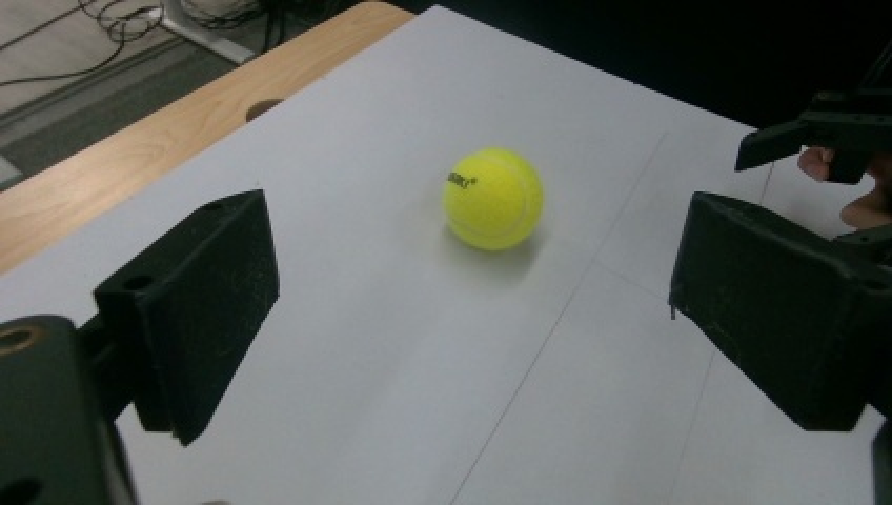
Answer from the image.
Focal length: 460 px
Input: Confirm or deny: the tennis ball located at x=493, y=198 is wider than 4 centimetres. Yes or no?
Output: Yes
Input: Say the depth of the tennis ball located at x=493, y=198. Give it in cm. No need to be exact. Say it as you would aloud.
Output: Twenty-eight centimetres
